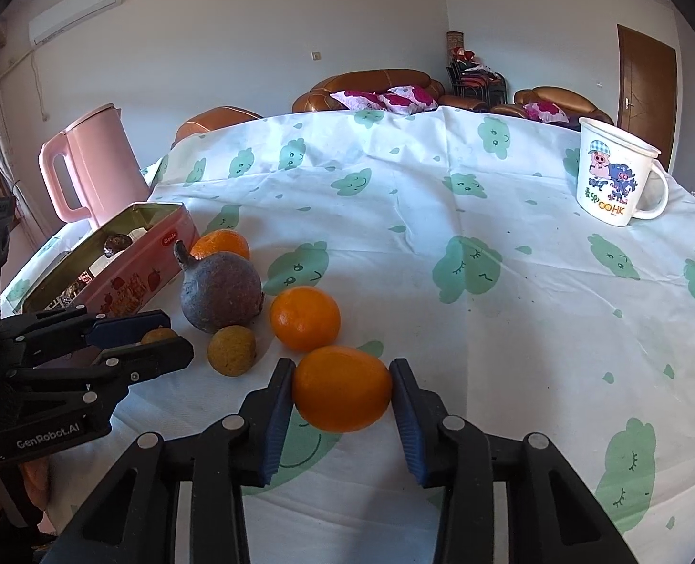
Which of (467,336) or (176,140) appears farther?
(176,140)

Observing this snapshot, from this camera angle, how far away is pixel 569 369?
0.117 metres

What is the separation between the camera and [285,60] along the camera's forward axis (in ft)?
6.959

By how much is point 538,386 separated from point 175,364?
187 mm

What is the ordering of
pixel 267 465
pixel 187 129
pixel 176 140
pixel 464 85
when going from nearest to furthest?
1. pixel 267 465
2. pixel 187 129
3. pixel 176 140
4. pixel 464 85

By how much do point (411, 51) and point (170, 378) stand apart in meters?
4.182

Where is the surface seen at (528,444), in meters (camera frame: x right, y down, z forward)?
(0.051, 0.045, 0.062)

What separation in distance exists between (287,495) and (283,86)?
9.677 feet

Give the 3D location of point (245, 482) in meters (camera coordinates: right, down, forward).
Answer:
(-0.027, 0.053, 0.061)

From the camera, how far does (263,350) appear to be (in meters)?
0.157

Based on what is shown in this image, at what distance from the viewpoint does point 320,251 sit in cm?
22.1

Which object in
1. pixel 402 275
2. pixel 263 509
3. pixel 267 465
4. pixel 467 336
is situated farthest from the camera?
pixel 402 275

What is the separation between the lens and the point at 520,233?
208 millimetres

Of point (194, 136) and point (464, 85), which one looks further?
point (464, 85)

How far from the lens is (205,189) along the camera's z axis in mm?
395

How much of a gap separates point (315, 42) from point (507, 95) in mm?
2727

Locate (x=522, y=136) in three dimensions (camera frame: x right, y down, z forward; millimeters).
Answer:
(227, -191, 296)

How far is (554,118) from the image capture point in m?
2.165

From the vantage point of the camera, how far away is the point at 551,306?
14.9 cm

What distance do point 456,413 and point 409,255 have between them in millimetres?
119

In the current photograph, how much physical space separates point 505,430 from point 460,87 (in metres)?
4.346

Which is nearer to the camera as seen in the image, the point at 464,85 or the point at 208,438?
the point at 208,438

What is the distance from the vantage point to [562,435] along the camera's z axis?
9.3 cm
